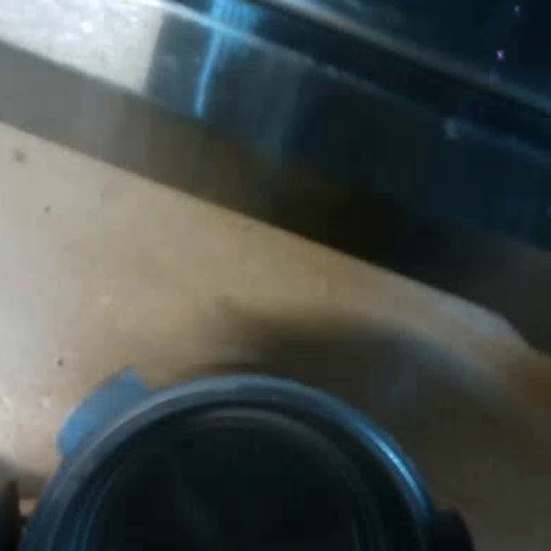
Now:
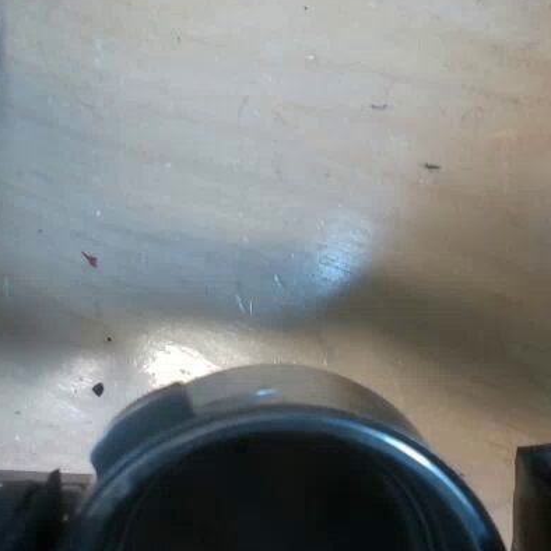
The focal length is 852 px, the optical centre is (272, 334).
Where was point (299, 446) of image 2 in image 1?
moved
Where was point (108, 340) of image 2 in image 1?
out of view
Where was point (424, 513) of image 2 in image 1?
on the gripper
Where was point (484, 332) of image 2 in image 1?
out of view
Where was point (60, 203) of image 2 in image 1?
out of view
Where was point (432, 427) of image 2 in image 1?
out of view
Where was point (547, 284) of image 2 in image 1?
out of view
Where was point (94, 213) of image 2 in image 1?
out of view
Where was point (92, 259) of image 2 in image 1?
out of view
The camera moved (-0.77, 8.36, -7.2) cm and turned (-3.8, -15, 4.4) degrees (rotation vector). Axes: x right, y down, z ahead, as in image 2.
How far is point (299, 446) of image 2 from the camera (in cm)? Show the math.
Same point in image 1: it moved, so can't triangulate
Estimated depth ≈ 12.8 cm
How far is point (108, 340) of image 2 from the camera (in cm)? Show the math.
Same point in image 1: out of view, so can't triangulate
Estimated depth ≈ 25.4 cm
